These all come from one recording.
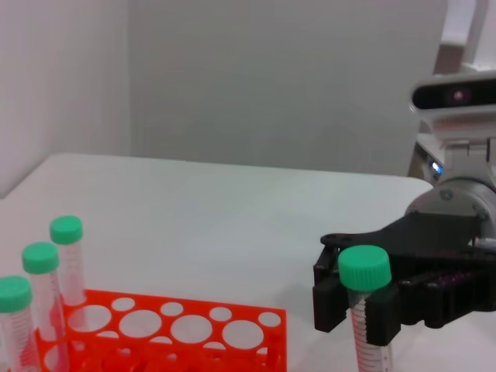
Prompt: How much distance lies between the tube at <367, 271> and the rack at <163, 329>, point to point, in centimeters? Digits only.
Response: 16.5

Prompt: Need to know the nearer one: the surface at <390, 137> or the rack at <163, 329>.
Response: rack at <163, 329>

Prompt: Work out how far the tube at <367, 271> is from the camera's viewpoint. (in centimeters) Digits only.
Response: 23.7

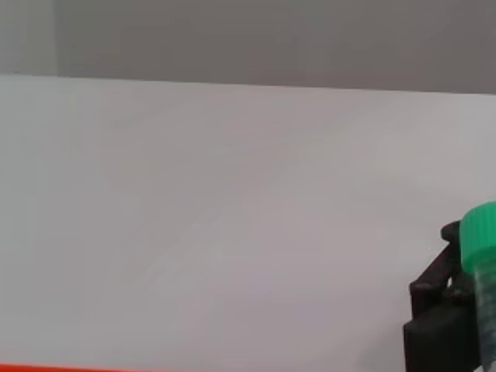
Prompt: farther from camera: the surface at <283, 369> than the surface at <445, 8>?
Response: no

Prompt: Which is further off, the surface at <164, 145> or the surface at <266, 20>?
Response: surface at <266, 20>

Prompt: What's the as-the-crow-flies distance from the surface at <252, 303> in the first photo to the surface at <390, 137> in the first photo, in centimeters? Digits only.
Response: 79.9

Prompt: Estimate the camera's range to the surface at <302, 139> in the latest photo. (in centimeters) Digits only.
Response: 71.3

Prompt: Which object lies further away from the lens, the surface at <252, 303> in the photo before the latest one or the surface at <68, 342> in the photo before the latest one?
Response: surface at <252, 303> in the photo before the latest one

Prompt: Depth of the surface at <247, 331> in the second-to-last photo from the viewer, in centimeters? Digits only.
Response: 45.3

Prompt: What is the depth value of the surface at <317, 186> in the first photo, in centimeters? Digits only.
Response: 74.3

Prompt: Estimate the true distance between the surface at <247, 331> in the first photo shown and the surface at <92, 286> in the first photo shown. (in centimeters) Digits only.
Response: 16.9

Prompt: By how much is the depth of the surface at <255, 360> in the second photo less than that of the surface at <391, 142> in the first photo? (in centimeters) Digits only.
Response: 67.2

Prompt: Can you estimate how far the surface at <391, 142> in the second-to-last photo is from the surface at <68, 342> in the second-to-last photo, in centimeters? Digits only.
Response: 99.5

